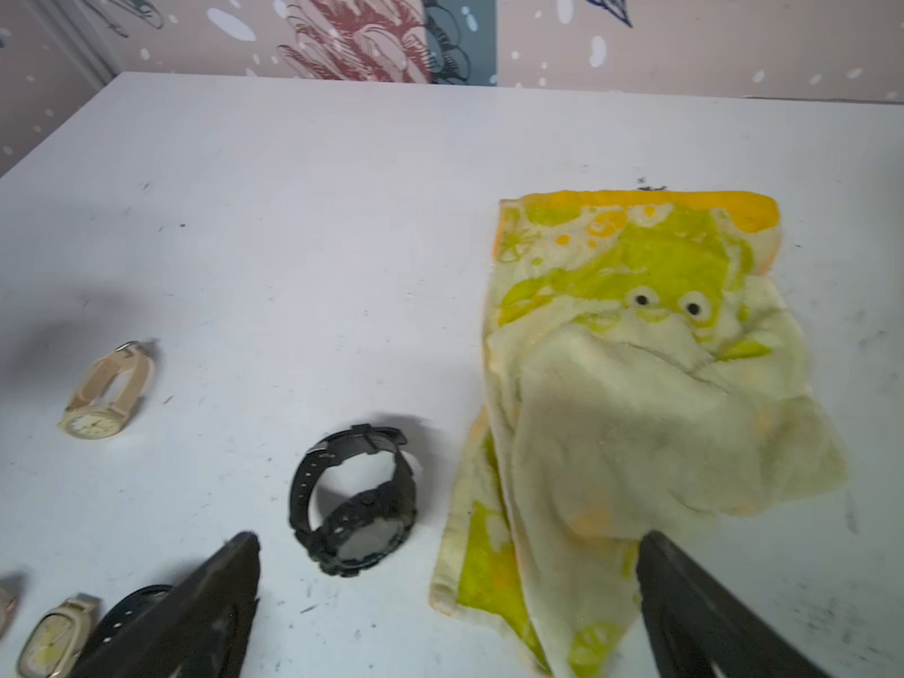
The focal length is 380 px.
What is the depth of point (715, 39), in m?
0.385
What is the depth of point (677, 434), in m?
0.220
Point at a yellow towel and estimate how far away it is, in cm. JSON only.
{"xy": [642, 411], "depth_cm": 23.4}
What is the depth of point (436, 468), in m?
0.250
